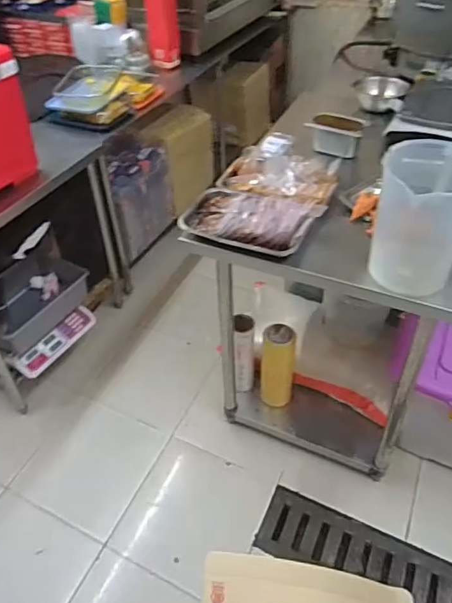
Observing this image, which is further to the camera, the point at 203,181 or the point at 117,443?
the point at 203,181

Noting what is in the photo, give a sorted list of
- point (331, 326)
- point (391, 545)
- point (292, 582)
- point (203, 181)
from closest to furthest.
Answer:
1. point (292, 582)
2. point (391, 545)
3. point (331, 326)
4. point (203, 181)

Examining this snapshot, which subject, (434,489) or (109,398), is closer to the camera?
(434,489)

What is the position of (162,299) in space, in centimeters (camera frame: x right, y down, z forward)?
(-29.0, -1.4, 224.7)

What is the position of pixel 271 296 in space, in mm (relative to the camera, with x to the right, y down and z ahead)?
(181, -28, 2023)

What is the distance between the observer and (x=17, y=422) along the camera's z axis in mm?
1824

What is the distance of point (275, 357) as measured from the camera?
64.02 inches

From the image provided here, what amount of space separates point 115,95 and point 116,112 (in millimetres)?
94

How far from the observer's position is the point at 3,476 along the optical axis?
5.570 ft

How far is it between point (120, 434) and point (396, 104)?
1456mm

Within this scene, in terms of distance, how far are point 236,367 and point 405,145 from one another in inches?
37.06

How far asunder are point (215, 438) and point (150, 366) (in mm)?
474

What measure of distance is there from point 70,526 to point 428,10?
2.095 m

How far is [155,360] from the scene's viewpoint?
2.102 m

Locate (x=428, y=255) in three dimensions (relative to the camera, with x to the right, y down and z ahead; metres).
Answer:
(0.407, -0.095, 1.014)

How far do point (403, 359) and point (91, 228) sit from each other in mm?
1292

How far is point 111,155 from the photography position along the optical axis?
1940 mm

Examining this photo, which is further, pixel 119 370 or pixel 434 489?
pixel 119 370

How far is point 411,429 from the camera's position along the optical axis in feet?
5.483

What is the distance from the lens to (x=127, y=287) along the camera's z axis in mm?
2236

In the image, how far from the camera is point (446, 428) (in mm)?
1637

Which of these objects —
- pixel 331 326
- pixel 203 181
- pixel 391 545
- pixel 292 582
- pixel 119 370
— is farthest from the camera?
pixel 203 181

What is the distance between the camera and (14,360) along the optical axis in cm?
166.7
